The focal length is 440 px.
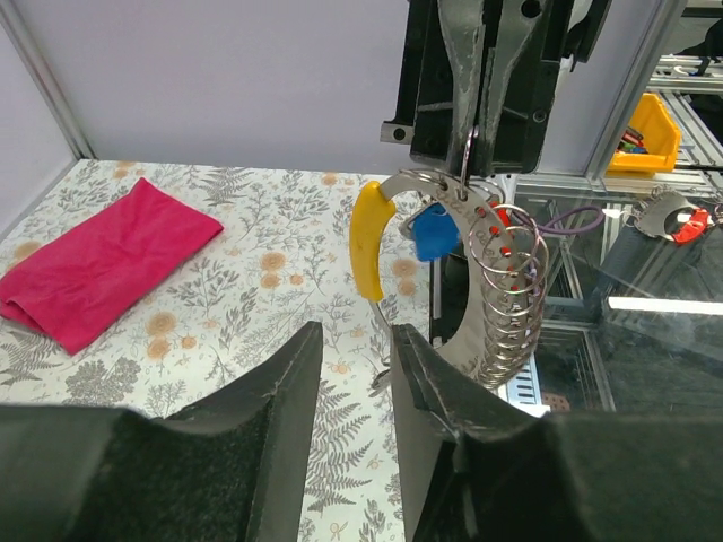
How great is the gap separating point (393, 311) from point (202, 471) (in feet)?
1.881

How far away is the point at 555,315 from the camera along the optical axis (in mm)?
610

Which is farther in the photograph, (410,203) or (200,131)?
(200,131)

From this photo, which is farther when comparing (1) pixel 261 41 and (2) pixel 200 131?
(2) pixel 200 131

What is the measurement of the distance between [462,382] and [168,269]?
2.108 feet

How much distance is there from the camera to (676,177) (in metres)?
0.829

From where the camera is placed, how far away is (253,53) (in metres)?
0.744

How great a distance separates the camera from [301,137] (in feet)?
2.796

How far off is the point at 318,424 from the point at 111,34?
737mm

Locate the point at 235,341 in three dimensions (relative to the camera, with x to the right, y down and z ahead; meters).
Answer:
(-0.171, 0.086, 0.583)

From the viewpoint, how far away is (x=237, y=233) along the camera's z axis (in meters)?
0.726

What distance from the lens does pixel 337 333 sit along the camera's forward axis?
1.938 feet

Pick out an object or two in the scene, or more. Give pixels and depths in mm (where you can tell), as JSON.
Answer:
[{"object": "blue tag", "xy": [433, 232], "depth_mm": 150}, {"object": "yellow tag", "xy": [369, 237]}, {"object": "keyring", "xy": [508, 296]}]

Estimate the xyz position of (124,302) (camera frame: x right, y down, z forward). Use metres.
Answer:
(-0.335, 0.035, 0.611)

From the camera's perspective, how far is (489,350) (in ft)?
0.513

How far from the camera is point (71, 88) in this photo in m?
0.822

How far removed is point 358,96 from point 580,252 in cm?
46.1

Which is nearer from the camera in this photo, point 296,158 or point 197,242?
point 197,242
